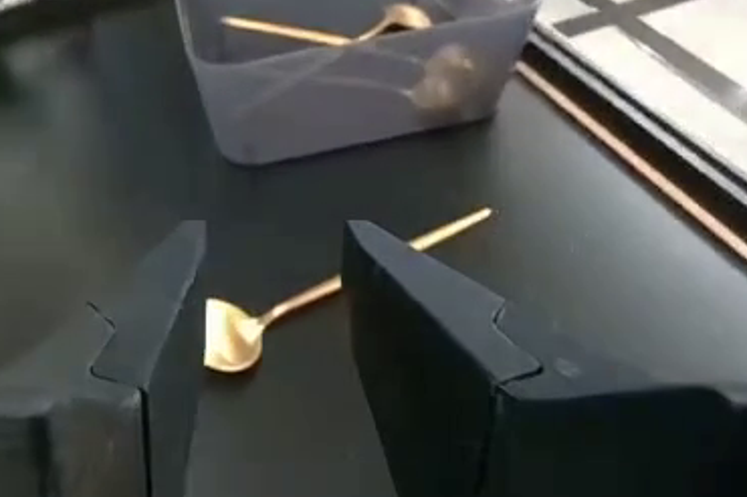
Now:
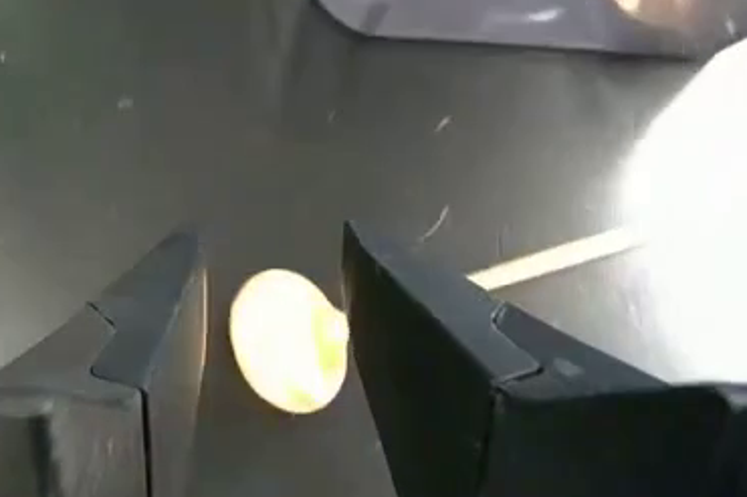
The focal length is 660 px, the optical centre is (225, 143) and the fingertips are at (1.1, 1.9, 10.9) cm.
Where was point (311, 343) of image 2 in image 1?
[221, 332]
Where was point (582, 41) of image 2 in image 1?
[399, 130]
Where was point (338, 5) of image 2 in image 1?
[232, 154]
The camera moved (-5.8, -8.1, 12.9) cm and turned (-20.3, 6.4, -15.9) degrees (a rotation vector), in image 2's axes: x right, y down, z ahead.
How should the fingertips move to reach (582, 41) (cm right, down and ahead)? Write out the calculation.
In image 1: (399, 130)
Lens distortion: small
Corrected for the turn = (399, 130) rotated by (20.3, -6.4, 15.9) degrees = (360, -68)
Shift in x = 360 − 582 = -222 px
Pixels from centre = 360 − 225 = 135 px
Depth = (focal length × move right − pixels from centre × move ahead) ÷ shift = (660 × (-5.8) − 135 × 12.9) ÷ (-222) = (-3828 − 1741.5) ÷ (-222) = -5569.5 ÷ (-222) = 25.1 cm
Right of the camera = (x − centre x) × depth ÷ focal length = (582 − 225) × 25.1 ÷ 660 = 13.6 cm
Down from the camera = (y − centre y) × depth ÷ focal length = (41 − 143) × 25.1 ÷ 660 = -3.9 cm
Offset = (right, down, depth) − fingertips = (13.6, -3.9, 25.1) − (1.1, 1.9, 10.9) = (12.5, -5.8, 14.2) cm
Between the fingers? no
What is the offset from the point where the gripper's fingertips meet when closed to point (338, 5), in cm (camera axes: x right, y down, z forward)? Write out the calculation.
In image 1: (232, 154)
Lens distortion: small
Corrected for the turn = (232, 154) rotated by (20.3, -6.4, 15.9) degrees = (187, -95)
Shift in x = 187 − 338 = -151 px
Pixels from centre = 187 − 225 = -38 px
Depth = (focal length × move right − pixels from centre × move ahead) ÷ shift = (660 × (-5.8) − (-38) × 12.9) ÷ (-151) = (-3828 − (-490.2)) ÷ (-151) = -3337.8 ÷ (-151) = 22.1 cm
Right of the camera = (x − centre x) × depth ÷ focal length = (338 − 225) × 22.1 ÷ 660 = 3.8 cm
Down from the camera = (y − centre y) × depth ÷ focal length = (5 − 143) × 22.1 ÷ 660 = -4.6 cm
Offset = (right, down, depth) − fingertips = (3.8, -4.6, 22.1) − (1.1, 1.9, 10.9) = (2.7, -6.5, 11.2) cm
Between the fingers? no
